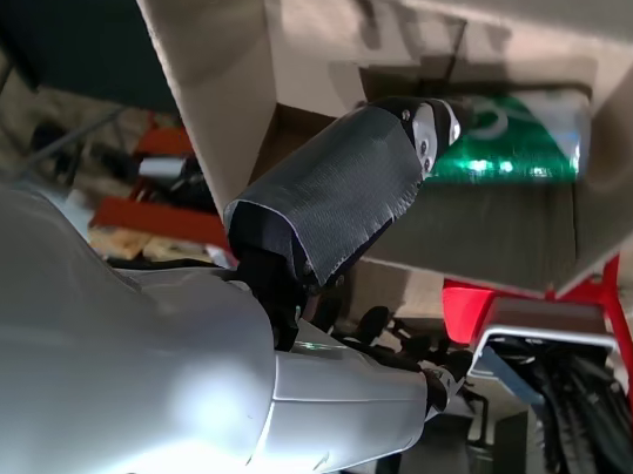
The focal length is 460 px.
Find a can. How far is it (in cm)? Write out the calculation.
Pixel: (511, 140)
Edge pixels: (509, 94), (509, 182)
Size in the image = 182 - 94 = 88 px
Physical size: about 4.9 cm
Distance = focal length * physical size / size in the image = 460 * 4.9 / 88 = 25.6 cm
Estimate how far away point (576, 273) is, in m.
0.260
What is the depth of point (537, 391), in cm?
112.2
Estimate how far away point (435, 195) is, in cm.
32.2
